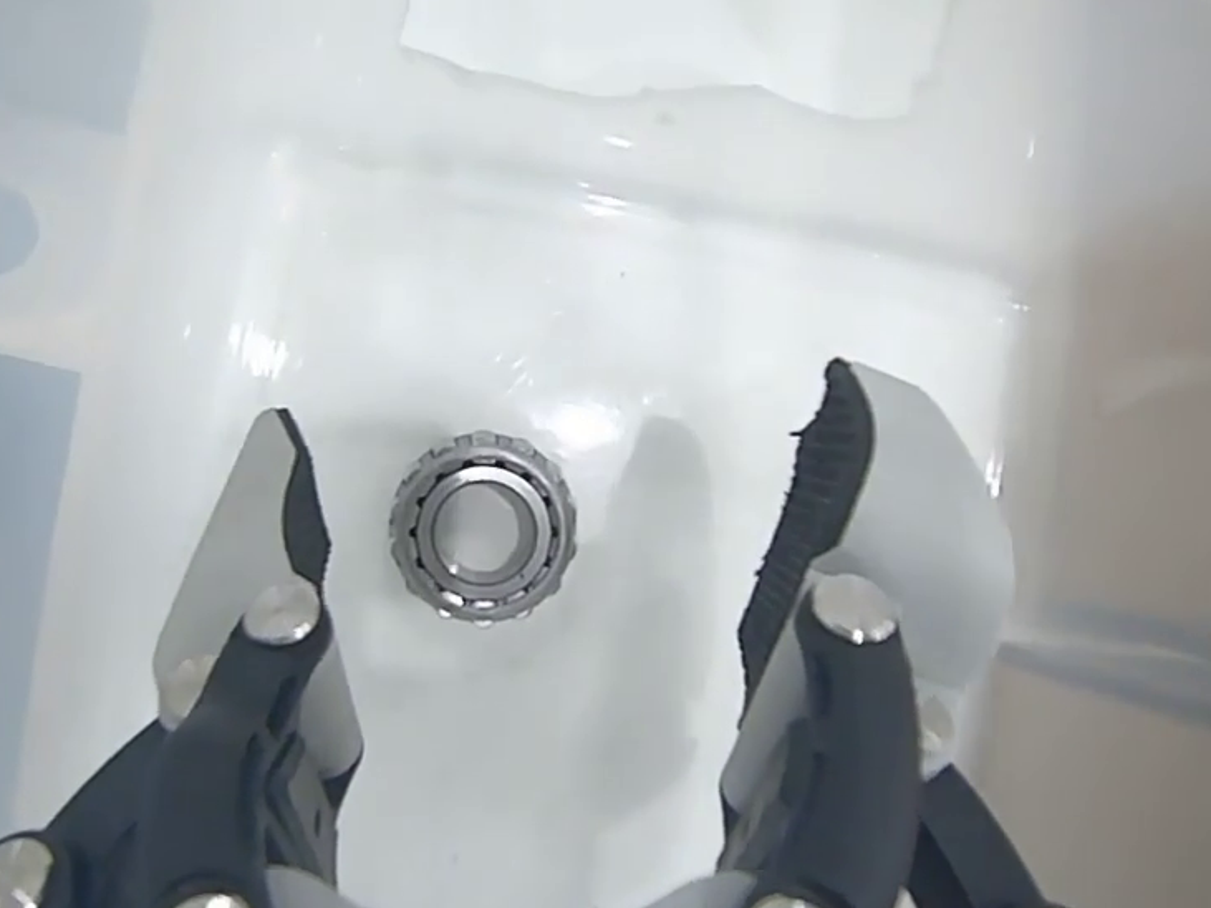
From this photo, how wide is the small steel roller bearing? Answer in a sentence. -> A gripper closing on the small steel roller bearing needs an opening of about 3.5cm.
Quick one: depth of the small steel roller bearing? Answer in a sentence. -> The scene depth at the small steel roller bearing is 16.0cm.
